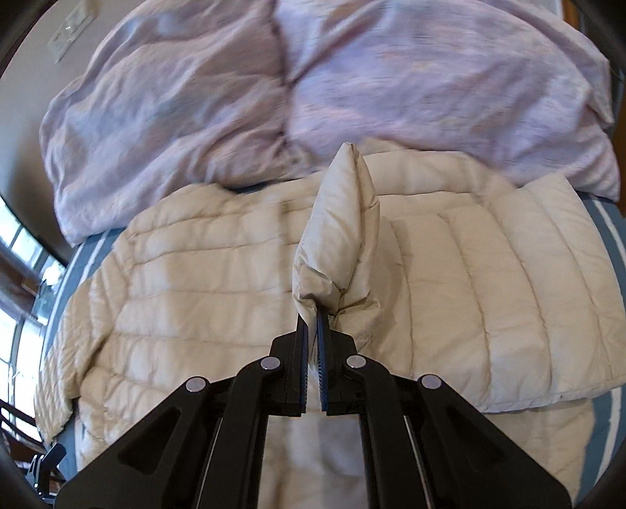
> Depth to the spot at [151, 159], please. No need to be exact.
approximately 0.26 m
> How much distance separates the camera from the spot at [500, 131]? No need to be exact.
approximately 0.17 m
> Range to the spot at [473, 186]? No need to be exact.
approximately 0.17 m
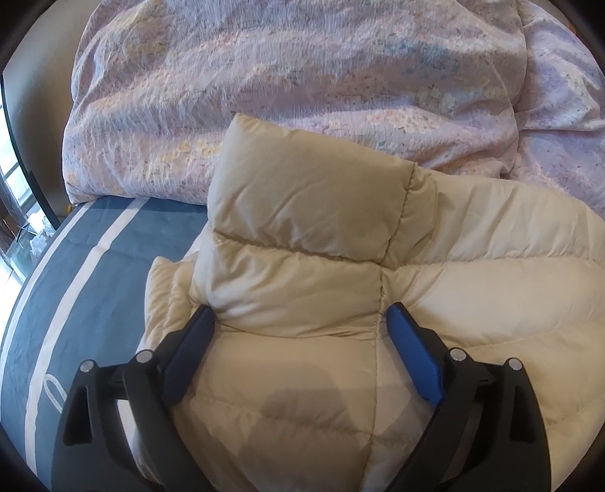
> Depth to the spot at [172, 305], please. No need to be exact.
approximately 0.11 m
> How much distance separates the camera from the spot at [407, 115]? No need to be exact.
approximately 0.14 m
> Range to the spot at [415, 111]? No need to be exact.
approximately 0.14 m
